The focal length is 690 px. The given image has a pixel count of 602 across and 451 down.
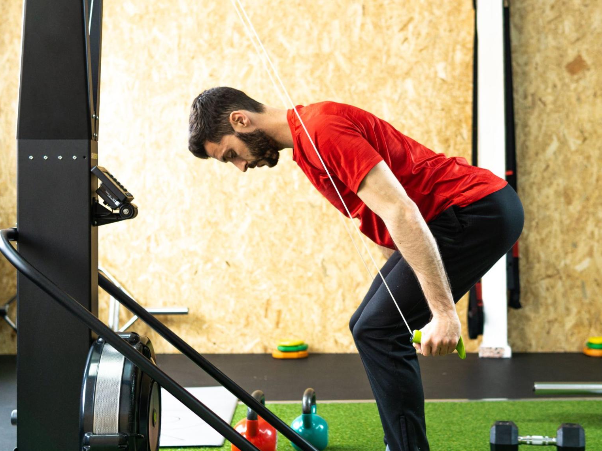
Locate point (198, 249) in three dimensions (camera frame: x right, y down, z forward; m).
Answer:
(-0.62, 0.15, 4.23)

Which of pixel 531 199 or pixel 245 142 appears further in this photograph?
pixel 531 199

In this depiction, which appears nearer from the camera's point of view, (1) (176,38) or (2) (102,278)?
(2) (102,278)

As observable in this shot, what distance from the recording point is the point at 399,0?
4111mm

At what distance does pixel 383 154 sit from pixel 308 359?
241cm

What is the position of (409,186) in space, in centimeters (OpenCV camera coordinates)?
(30, -11, 188)

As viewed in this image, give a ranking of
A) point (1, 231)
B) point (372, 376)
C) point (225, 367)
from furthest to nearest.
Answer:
point (225, 367)
point (372, 376)
point (1, 231)

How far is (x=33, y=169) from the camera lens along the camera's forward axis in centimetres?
156

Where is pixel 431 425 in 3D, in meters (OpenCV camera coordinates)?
(0.51, 0.79, 2.69)

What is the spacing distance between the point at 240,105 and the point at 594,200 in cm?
296

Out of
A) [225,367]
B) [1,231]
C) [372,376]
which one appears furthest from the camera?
[225,367]

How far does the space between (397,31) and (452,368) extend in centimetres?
200

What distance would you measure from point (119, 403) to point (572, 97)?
348 centimetres

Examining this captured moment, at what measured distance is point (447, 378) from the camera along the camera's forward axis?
11.4ft

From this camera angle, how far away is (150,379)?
161 cm

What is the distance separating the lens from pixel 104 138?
4.24m

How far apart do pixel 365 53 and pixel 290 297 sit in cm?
155

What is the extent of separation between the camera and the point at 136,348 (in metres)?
1.57

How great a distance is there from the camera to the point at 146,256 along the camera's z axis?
4238 millimetres

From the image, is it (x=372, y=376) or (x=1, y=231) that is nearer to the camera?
(x=1, y=231)

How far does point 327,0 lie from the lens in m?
4.14

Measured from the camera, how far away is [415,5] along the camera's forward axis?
411 centimetres

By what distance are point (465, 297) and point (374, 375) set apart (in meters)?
2.44
